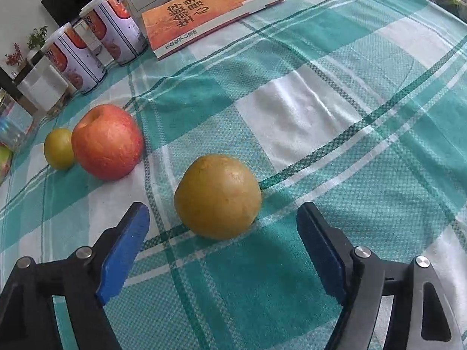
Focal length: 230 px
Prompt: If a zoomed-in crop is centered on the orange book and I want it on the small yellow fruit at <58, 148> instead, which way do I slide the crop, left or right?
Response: Left

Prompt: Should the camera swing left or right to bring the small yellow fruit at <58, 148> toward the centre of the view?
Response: Left

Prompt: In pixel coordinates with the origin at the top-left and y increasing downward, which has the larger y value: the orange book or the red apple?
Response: The red apple

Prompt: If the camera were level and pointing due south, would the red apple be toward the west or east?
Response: East

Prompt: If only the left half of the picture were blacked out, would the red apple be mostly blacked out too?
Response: Yes

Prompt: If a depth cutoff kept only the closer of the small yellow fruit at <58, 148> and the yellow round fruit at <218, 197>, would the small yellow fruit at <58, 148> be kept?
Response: No

